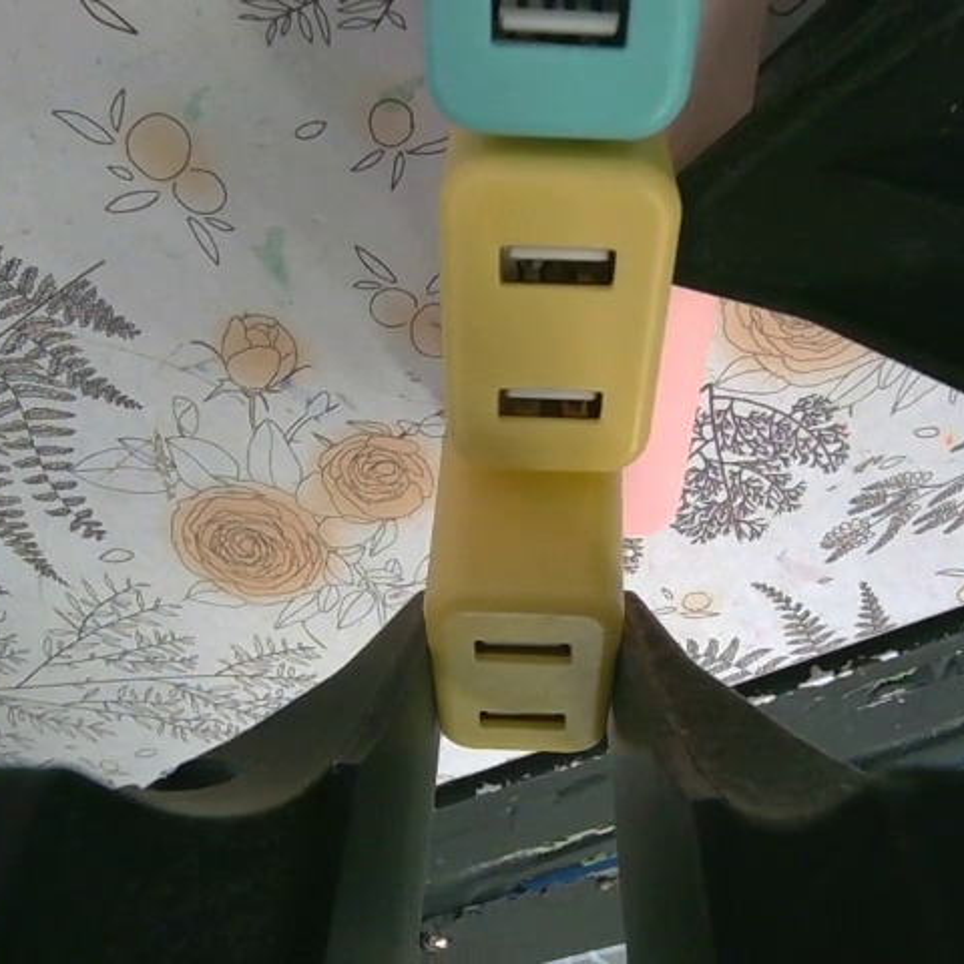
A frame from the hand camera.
Suppose a sheet of paper hides the photo's right half. Would most of the pink power strip be hidden? Answer: yes
Relative to the pink power strip, is steering to the right a move away from or toward it? Answer: toward
If the yellow plug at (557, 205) and the pink power strip swapped places, would the yellow plug look smaller to the camera afterward? Answer: yes
